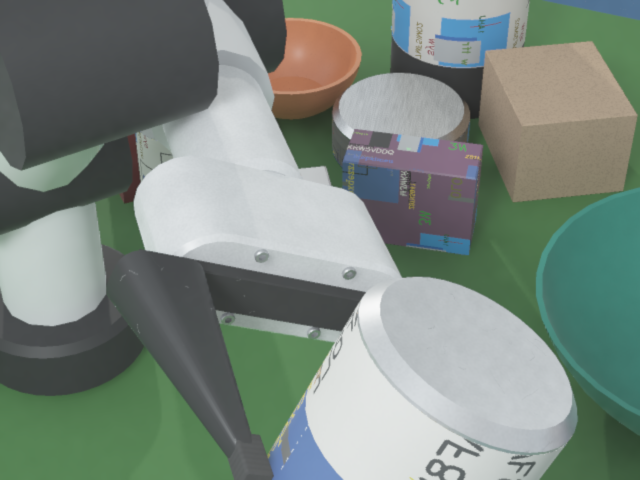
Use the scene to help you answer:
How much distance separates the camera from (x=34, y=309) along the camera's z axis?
2.080 ft

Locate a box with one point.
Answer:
(555,121)

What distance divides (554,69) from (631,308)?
0.17 meters

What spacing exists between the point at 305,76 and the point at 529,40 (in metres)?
0.17

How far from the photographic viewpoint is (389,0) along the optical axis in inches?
37.63

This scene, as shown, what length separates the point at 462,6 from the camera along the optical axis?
0.78m

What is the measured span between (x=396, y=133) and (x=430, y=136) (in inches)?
0.80

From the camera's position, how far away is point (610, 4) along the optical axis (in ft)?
8.31

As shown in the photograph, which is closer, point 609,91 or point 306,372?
point 306,372

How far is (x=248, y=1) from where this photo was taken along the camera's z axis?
0.55 metres

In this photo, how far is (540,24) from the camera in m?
0.93

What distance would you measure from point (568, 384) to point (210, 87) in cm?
18.7

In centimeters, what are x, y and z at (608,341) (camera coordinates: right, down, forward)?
(15.1, 5.3, 66.9)

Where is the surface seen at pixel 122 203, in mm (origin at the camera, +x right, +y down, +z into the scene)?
(-119, -22, 771)

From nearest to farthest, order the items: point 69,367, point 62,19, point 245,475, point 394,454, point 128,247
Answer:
point 394,454 → point 245,475 → point 62,19 → point 69,367 → point 128,247

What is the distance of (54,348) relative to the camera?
0.63 meters

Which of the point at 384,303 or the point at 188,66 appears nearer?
the point at 384,303

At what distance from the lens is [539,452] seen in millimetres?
321
